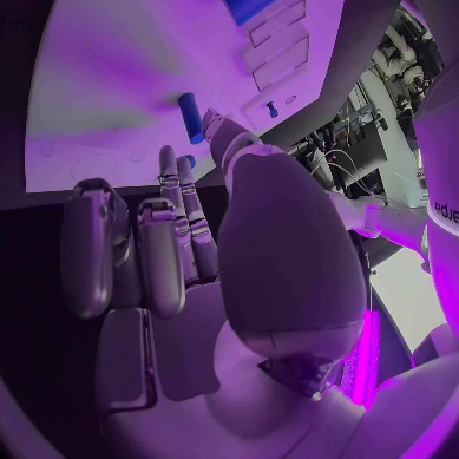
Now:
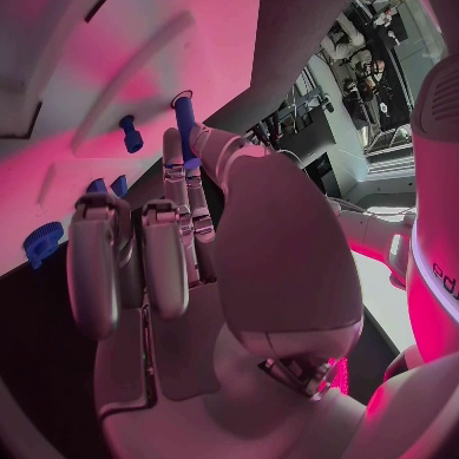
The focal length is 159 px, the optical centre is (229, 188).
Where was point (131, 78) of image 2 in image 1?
[281, 85]
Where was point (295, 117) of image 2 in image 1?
[348, 131]
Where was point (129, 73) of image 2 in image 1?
[281, 83]
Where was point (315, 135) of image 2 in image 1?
[367, 150]
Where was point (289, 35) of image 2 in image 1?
[342, 69]
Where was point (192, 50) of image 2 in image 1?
[301, 78]
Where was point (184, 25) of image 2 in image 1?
[302, 69]
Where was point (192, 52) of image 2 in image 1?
[301, 79]
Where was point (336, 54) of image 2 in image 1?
[389, 70]
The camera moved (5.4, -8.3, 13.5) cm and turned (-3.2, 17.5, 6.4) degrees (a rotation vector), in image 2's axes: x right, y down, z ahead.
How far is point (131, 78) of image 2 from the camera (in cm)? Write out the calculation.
Match in image 1: (281, 85)
Lens distortion: too large to triangulate
Depth by eye ≈ 7.4 cm
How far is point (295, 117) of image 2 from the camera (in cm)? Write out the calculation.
Match in image 1: (348, 131)
Lens distortion: too large to triangulate
Depth by eye ≈ 135.6 cm
